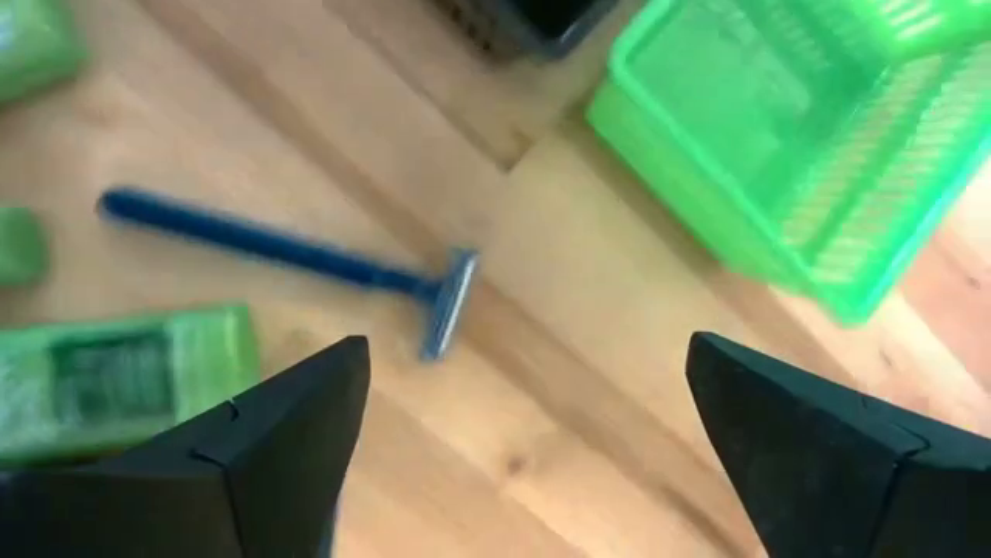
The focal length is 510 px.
Q: Should the TCP slide left or right to align with the green tube at (120, 380)? Use a full sentence.
A: Relative to the end effector, the green tube at (120, 380) falls on the left.
Q: gripper cam: up or down to line up with the green tube at (120, 380)? Use a full sentence.
A: For the fingers to point right at the green tube at (120, 380), the wrist-cam view says move down.
Q: Estimate how much forward motion is left before the fingertips draw even with the green tube at (120, 380). Answer in cm. Round it. Use a full sentence.
A: Depth-wise, along the approach, the green tube at (120, 380) lies in front of the fingers by 2 cm.
